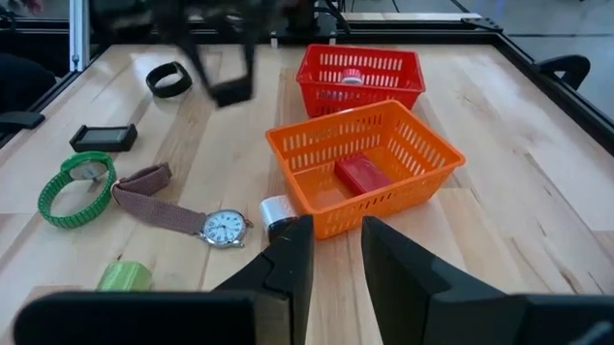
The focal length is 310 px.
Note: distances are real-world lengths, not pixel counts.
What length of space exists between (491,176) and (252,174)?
26.3cm

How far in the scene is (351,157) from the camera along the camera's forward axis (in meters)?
0.34

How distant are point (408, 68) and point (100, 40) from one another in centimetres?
54.3

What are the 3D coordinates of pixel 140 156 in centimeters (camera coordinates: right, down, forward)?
(-19.2, -1.8, 36.4)

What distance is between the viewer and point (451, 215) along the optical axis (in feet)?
1.00

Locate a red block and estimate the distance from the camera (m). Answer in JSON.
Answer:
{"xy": [360, 173], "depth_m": 0.321}

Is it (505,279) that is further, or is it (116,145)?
(116,145)

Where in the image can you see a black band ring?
[168,78]

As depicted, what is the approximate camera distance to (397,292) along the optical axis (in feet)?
0.24

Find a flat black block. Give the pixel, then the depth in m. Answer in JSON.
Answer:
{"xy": [105, 138], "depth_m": 0.368}

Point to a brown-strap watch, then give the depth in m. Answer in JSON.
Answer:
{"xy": [183, 214], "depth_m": 0.297}

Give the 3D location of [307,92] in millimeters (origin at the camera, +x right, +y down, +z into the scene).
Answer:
(1, -99, 390)

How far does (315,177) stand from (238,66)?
0.29 m

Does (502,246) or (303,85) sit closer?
(502,246)

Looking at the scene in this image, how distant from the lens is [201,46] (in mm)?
587

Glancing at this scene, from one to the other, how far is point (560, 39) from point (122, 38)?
10.977 ft

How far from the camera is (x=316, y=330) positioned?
0.748ft

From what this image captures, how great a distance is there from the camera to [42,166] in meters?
0.35

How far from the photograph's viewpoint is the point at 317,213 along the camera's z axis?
236mm

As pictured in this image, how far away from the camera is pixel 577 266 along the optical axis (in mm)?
267

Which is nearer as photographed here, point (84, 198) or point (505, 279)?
point (505, 279)
